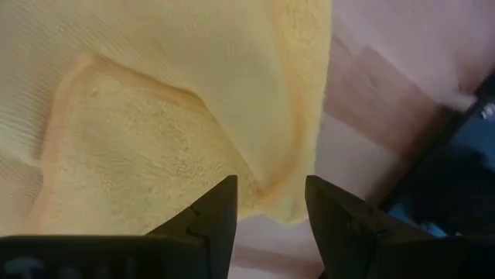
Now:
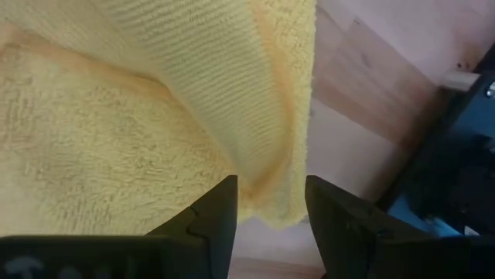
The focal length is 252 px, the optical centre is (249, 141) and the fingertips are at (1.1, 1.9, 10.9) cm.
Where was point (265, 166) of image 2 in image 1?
[277, 168]
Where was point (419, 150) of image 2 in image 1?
[419, 162]
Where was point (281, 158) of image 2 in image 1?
[292, 162]
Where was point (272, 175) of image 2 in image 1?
[283, 177]
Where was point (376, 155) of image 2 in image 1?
[378, 164]
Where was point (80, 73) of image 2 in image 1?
[137, 89]
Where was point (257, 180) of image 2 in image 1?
[269, 180]
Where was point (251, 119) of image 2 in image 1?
[268, 128]
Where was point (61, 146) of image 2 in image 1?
[113, 143]
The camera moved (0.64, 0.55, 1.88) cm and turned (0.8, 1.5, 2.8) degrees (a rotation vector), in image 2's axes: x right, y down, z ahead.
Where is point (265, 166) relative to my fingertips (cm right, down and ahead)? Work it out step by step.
Same point in image 1: (277, 168)
Lens distortion: small
With the camera's turn undone = (277, 168) rotated by (-0.8, -1.5, -2.8) degrees = (272, 170)
Disparity in x = 272 - 265 = 7 px, too small to triangulate
Estimated depth ~ 11.7 cm
Right of the camera = (x - centre x) * depth / focal length = (265 - 249) * 11.7 / 252 = 0.7 cm
Down from the camera = (y - centre y) * depth / focal length = (166 - 141) * 11.7 / 252 = 1.2 cm
From the fingertips = (right, down, depth) - fingertips = (0.7, 1.2, 11.7) - (1.1, 1.9, 10.9) = (-0.4, -0.7, 0.8) cm
Between the fingers? maybe
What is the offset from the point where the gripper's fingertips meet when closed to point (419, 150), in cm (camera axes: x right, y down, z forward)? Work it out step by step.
Same point in image 1: (419, 162)
Lens distortion: small
With the camera's turn undone = (419, 162) rotated by (-0.8, -1.5, -2.8) degrees = (411, 157)
Disparity in x = 411 - 419 = -8 px, too small to triangulate
Estimated depth ~ 16.6 cm
Right of the camera ~ 11.4 cm
Down from the camera ~ 0.6 cm
From the fingertips = (right, down, depth) - fingertips = (11.4, 0.6, 16.6) - (1.1, 1.9, 10.9) = (10.3, -1.3, 5.7) cm
Between the fingers? no
